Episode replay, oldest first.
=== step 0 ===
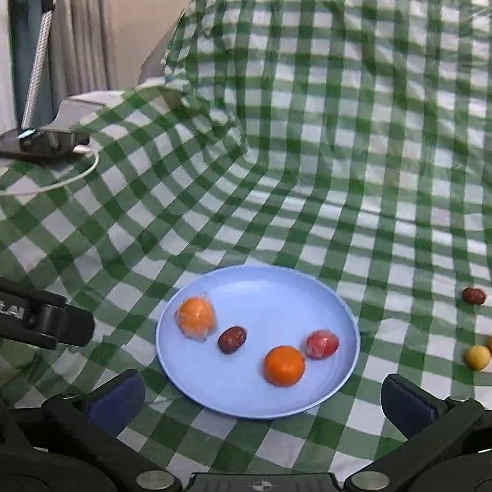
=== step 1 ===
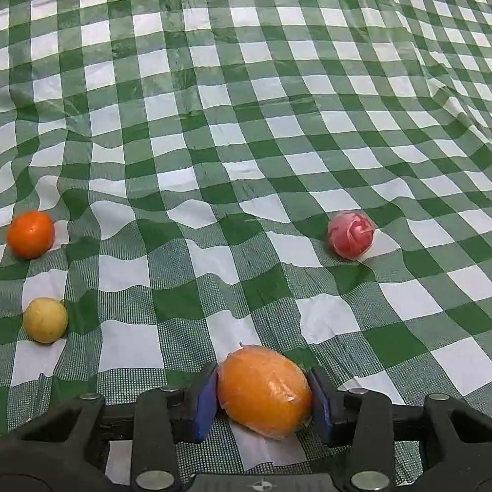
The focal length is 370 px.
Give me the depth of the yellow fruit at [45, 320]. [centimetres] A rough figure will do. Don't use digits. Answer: sixteen centimetres
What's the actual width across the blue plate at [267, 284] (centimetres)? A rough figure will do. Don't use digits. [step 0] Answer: twenty centimetres
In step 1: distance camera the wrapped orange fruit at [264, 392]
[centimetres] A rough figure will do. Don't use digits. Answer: twelve centimetres
